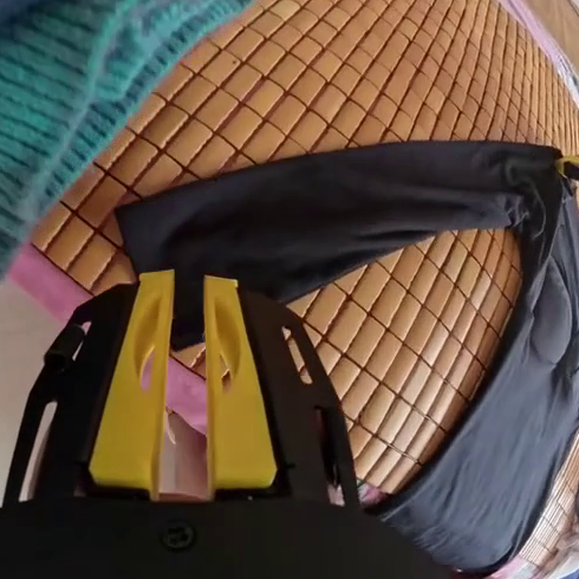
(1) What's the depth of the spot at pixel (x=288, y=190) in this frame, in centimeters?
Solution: The camera is 28.7 cm from the spot at pixel (x=288, y=190).
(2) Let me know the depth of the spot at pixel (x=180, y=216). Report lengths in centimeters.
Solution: Around 25.5 cm.
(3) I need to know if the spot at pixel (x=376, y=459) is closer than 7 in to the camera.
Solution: no
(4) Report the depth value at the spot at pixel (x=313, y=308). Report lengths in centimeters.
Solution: The depth is 29.7 cm.
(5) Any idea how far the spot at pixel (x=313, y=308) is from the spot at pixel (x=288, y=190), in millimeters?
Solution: 105 mm
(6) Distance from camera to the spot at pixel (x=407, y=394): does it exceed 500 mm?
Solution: no
